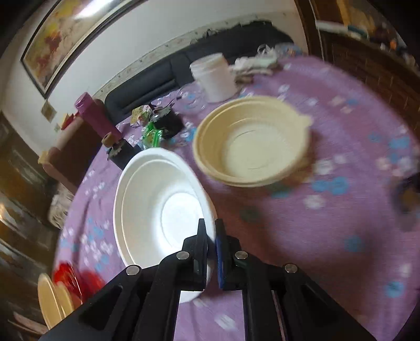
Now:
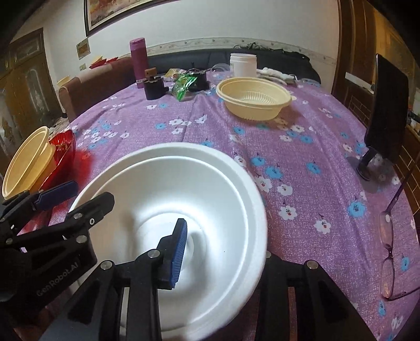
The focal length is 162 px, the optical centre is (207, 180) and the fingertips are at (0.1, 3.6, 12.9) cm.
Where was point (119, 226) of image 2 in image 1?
out of view
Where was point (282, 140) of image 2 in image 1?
[311, 209]
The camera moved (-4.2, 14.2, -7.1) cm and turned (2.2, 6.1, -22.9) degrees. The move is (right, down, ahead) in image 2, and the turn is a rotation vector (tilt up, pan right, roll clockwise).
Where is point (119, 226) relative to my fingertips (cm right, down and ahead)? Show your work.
Match in image 1: out of view, so can't triangulate
Depth ≈ 13.4 cm
Right of the camera ≈ -8.5 cm
Down from the camera ≈ 4.4 cm
Offset = (right, down, depth) − fingertips = (-8.5, 4.4, 13.4) − (0.1, 3.6, 12.9) = (-8.6, 0.8, 0.5) cm
Would closing now pinch that exact spot? no
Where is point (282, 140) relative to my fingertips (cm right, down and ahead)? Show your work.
Match in image 1: (311, 209)
Lens distortion: too large to triangulate
Depth ≈ 23.2 cm
Right of the camera ≈ 12.0 cm
Down from the camera ≈ -6.5 cm
Offset = (right, down, depth) − fingertips = (12.0, -6.5, 23.2) − (0.1, 3.6, 12.9) = (11.9, -10.1, 10.3) cm
Would closing now pinch that exact spot? no
